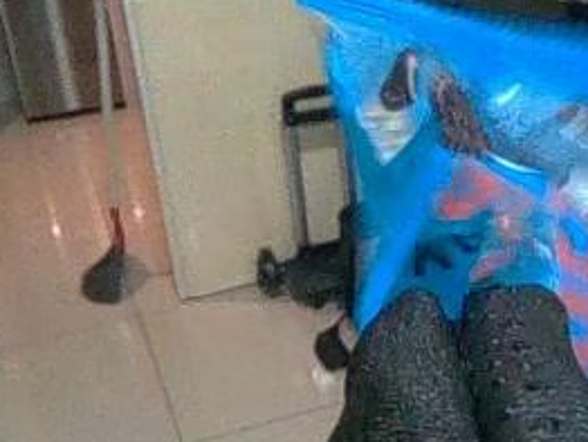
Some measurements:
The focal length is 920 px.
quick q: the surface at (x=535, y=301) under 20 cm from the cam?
Yes

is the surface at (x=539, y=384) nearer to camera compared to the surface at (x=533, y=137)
Yes

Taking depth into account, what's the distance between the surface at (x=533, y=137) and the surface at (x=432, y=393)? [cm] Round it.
Approximately 7 cm

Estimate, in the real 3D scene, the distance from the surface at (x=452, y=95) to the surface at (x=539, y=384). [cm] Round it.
Approximately 7 cm

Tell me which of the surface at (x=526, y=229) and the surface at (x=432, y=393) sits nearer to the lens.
The surface at (x=432, y=393)

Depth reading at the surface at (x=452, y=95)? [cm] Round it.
Approximately 14 cm

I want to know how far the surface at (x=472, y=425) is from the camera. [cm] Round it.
Approximately 7 cm

